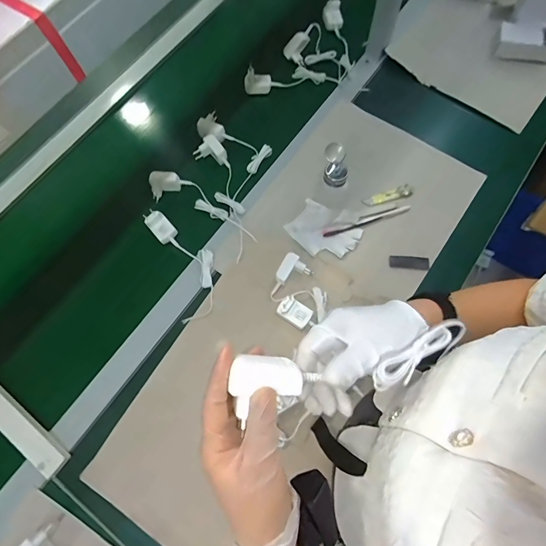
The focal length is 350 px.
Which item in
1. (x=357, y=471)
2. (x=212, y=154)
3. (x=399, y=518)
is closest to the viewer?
(x=399, y=518)

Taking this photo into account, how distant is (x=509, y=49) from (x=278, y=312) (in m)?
0.838

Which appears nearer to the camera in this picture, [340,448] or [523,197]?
[340,448]

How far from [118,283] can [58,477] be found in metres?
0.331

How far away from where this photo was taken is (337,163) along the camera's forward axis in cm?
58.8

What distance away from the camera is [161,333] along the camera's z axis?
25.48 inches

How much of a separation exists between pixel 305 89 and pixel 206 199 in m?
0.382

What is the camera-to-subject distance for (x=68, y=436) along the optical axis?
586mm

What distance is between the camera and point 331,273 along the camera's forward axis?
26.00 inches

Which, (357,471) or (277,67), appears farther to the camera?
(277,67)

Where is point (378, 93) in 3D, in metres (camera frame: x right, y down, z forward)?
(0.275, -0.466, 0.902)

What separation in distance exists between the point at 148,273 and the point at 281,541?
510 mm

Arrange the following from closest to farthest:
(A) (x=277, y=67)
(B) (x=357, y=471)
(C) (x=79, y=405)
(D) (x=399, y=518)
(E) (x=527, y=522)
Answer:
(E) (x=527, y=522), (D) (x=399, y=518), (B) (x=357, y=471), (C) (x=79, y=405), (A) (x=277, y=67)

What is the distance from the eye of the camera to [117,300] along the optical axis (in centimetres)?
63.9

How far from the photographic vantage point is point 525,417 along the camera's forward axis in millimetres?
229

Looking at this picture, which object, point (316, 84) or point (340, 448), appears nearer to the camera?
point (340, 448)

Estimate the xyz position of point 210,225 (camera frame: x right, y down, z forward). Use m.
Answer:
(-0.126, -0.097, 0.702)

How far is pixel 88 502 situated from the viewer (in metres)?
0.560

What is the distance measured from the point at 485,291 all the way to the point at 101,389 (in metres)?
0.614

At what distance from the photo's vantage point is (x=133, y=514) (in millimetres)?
538

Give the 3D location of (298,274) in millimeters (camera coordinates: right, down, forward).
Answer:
(47, 3, 654)

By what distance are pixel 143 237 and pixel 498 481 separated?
631 mm

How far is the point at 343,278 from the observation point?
660 mm
